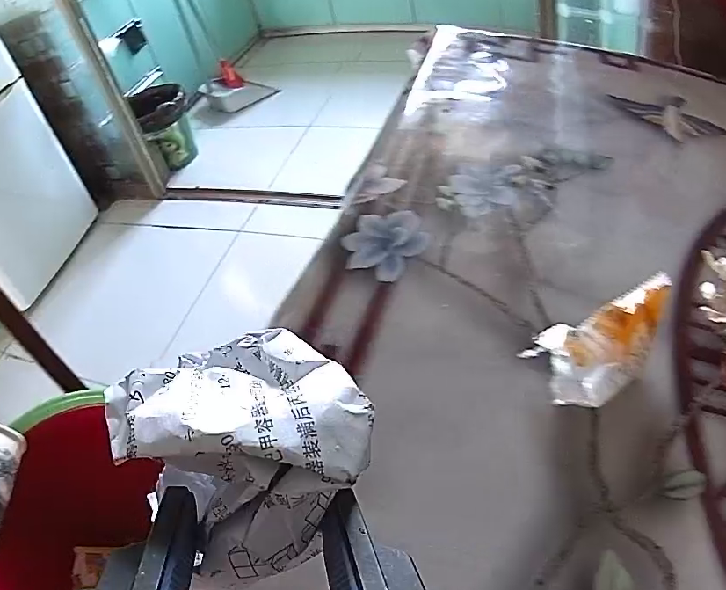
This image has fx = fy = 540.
closer one (pixel [521, 238], pixel [365, 380]): Pixel [365, 380].
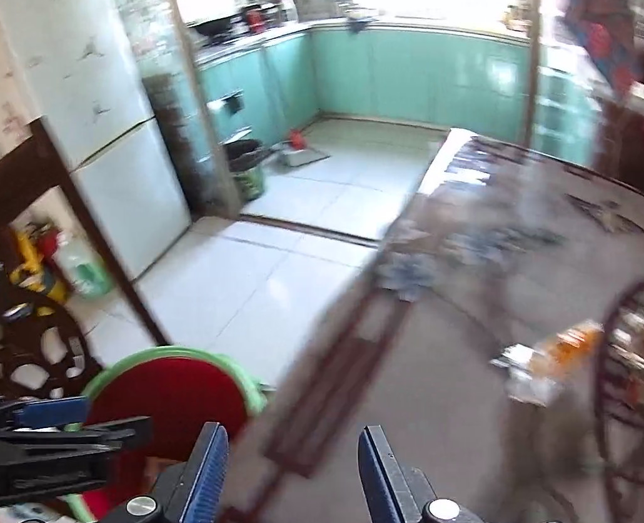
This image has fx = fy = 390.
closer one (pixel [395, 170], pixel [412, 296]): Pixel [412, 296].
